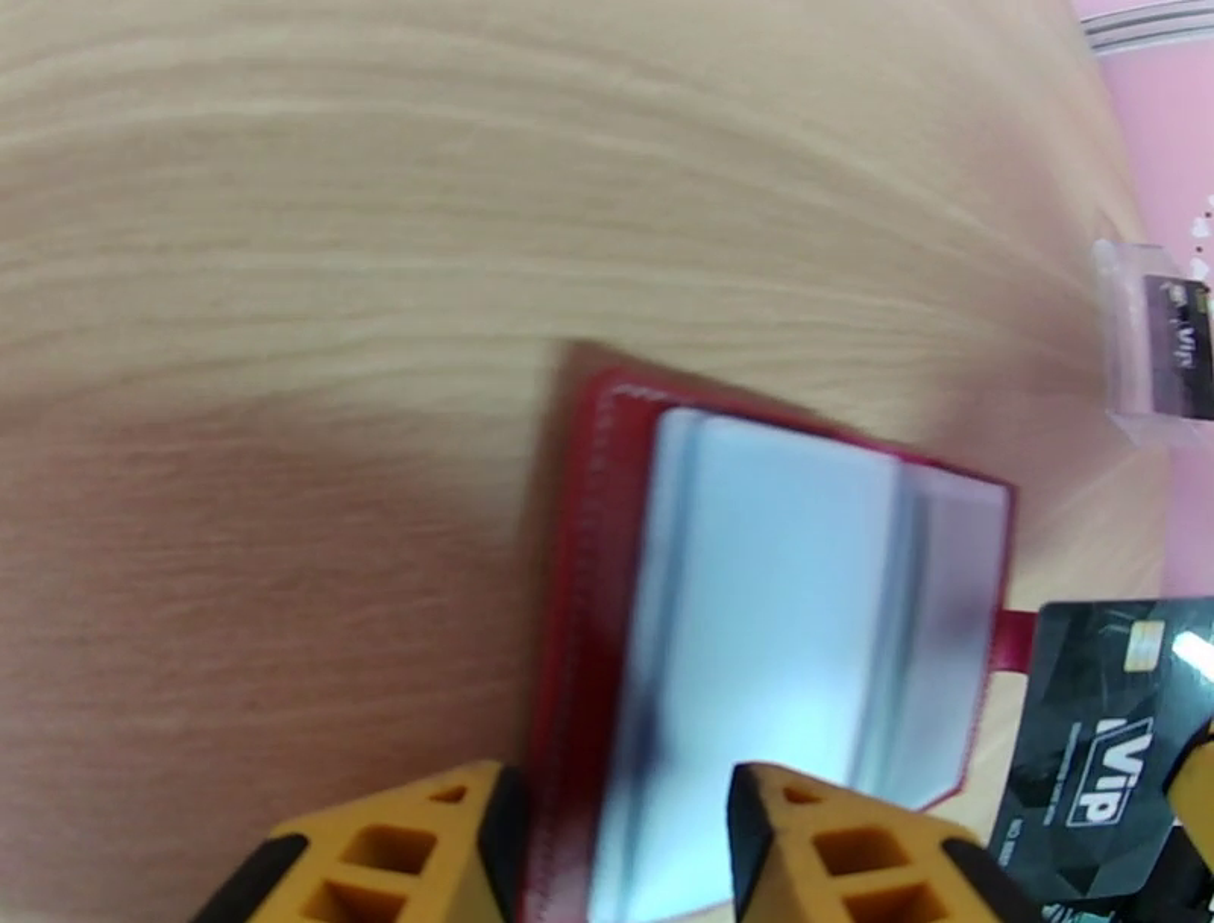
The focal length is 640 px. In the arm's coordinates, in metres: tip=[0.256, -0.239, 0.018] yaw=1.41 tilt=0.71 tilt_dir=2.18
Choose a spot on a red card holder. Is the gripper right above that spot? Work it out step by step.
Red card holder: at (584, 638)
Spot straight below the gripper: (605, 771)
Gap right in the image ≈ -0.003 m
Gap up in the image ≈ 0.024 m
Image right, in the arm's axes = (cos(yaw), sin(yaw)) = (cos(1.41), sin(1.41)) = (0.160, 0.987)
Image up, in the arm's axes = (-sin(yaw), cos(yaw)) = (-0.987, 0.160)
Move = gap right × image right + gap up × image up = -0.003 × (0.160, 0.987) + 0.024 × (-0.987, 0.160) = (-0.024, 0.001) m
New position = tip + move = (0.256, -0.239) + (-0.024, 0.001) = (0.232, -0.238) m
Length of the move = √((-0.024)² + 0.001²) = 0.024 m
Lined up (within 0.02 m)? 0.024 ≥ 0.02, so no
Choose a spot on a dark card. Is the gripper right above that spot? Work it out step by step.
Dark card: at (1100, 759)
Spot straight below the gripper: (605, 771)
Gap right in the image ≈ 0.107 m
Gap up in the image ≈ -0.020 m
Image right, in the arm's axes = (cos(yaw), sin(yaw)) = (cos(1.41), sin(1.41)) = (0.160, 0.987)
Image up, in the arm's axes = (-sin(yaw), cos(yaw)) = (-0.987, 0.160)
Move = gap right × image right + gap up × image up = 0.107 × (0.160, 0.987) + (-0.020) × (-0.987, 0.160) = (0.037, 0.102) m
New position = tip + move = (0.256, -0.239) + (0.037, 0.102) = (0.293, -0.137) m
Length of the move = √(0.037² + 0.102²) = 0.109 m
Lined up (within 0.02 m)? 0.109 ≥ 0.02, so no
